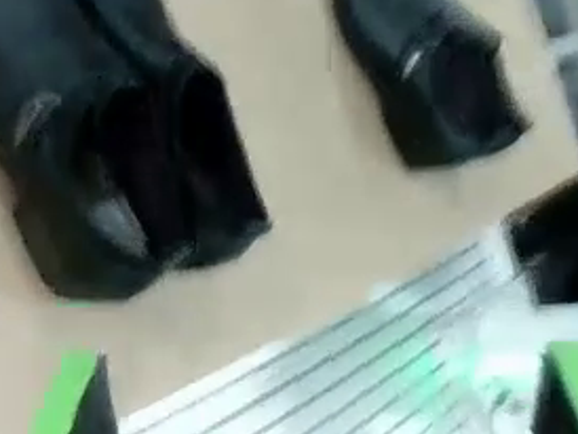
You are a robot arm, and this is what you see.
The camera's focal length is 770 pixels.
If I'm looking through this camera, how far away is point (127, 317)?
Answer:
That's 50.4 centimetres.
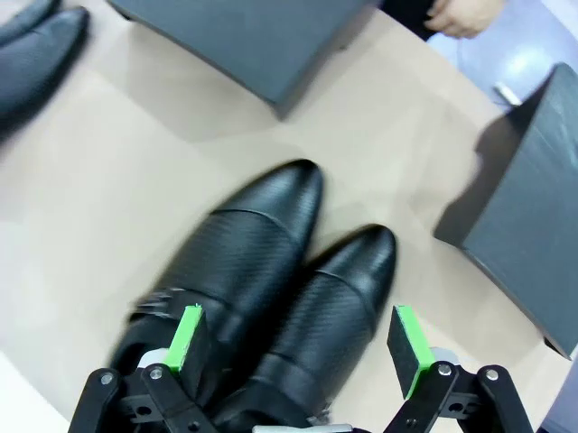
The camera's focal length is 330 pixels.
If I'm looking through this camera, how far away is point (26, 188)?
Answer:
That's 25.5 centimetres.
